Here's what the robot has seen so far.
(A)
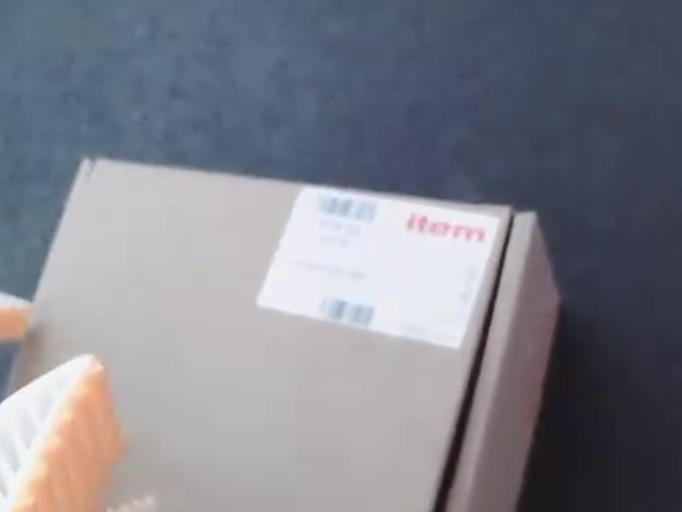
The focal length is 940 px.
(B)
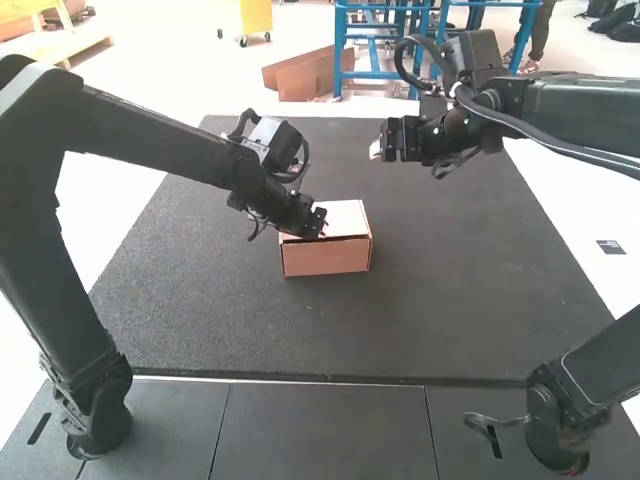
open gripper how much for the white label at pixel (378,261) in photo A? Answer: 4.4 centimetres
